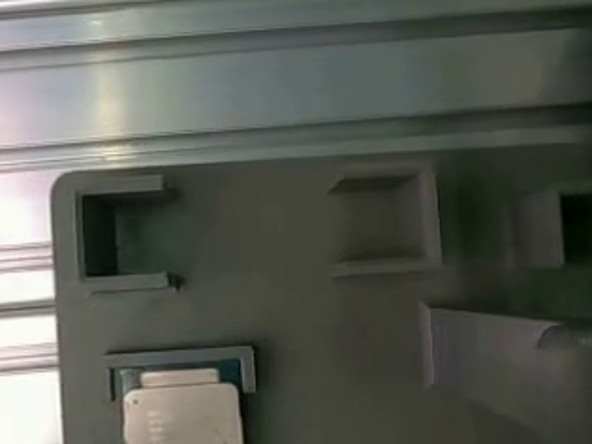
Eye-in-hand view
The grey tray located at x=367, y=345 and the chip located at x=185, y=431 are 0.077 meters apart.
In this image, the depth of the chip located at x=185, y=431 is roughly 0.269 meters.
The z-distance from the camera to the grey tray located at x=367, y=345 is 0.291 meters.
